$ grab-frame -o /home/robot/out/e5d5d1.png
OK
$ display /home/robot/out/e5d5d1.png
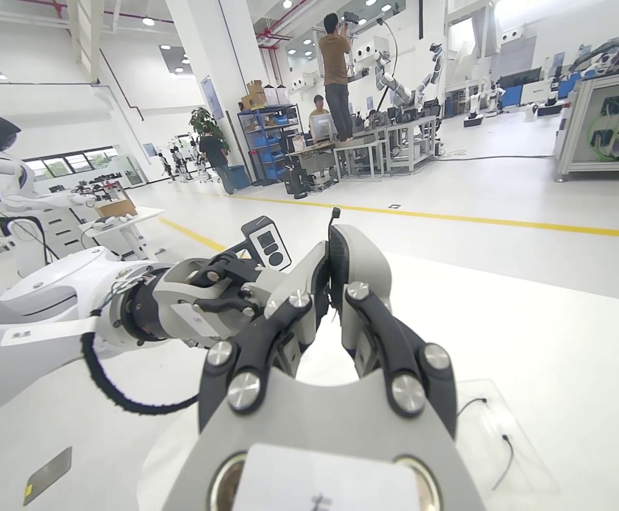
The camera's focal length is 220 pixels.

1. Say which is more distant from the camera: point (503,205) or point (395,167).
Point (395,167)
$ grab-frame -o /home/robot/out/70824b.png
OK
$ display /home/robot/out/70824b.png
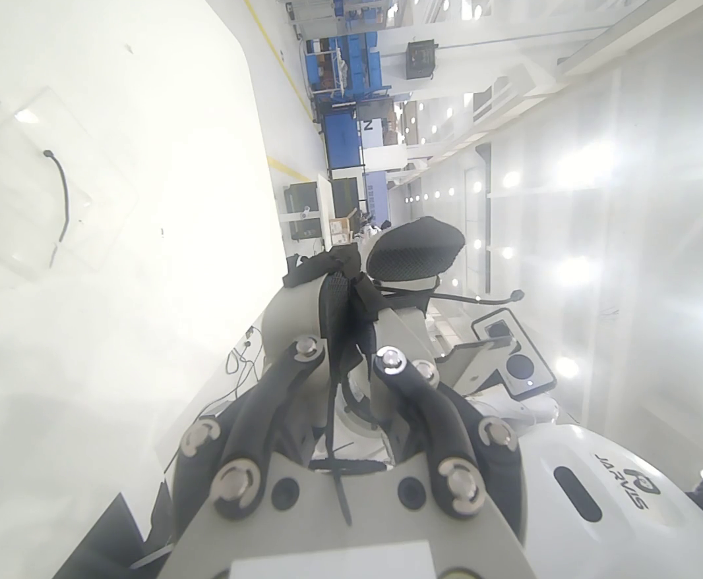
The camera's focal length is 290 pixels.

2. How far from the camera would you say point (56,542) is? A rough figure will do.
0.2 metres
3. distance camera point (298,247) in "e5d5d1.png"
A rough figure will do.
2.2 metres
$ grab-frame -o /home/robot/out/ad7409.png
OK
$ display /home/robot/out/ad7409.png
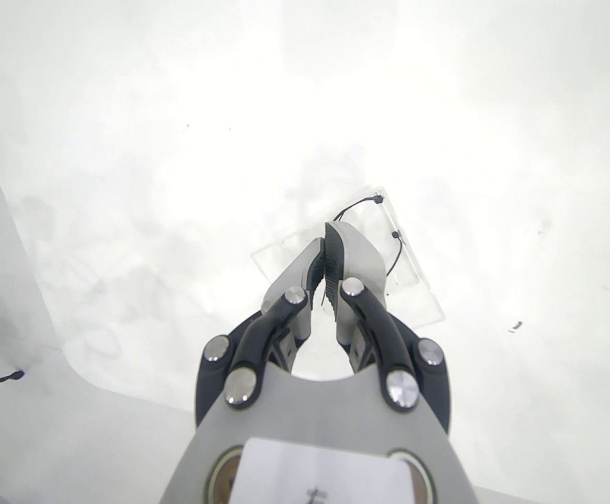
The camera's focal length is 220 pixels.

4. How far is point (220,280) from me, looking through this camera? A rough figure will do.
0.2 metres
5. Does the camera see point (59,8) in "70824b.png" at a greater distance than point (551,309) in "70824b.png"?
No
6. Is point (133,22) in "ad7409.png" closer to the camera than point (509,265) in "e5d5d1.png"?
Yes
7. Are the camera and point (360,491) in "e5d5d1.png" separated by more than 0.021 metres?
Yes
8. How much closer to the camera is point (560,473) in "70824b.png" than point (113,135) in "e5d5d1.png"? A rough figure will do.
5.3 metres
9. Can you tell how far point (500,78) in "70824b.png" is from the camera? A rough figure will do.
4.8 metres
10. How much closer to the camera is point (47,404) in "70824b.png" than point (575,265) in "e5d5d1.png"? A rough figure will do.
1.1 metres
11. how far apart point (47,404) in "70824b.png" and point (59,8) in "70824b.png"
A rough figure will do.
0.3 metres
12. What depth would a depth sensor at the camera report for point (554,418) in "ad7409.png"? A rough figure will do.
0.2 metres
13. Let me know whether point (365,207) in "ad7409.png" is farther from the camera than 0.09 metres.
Yes
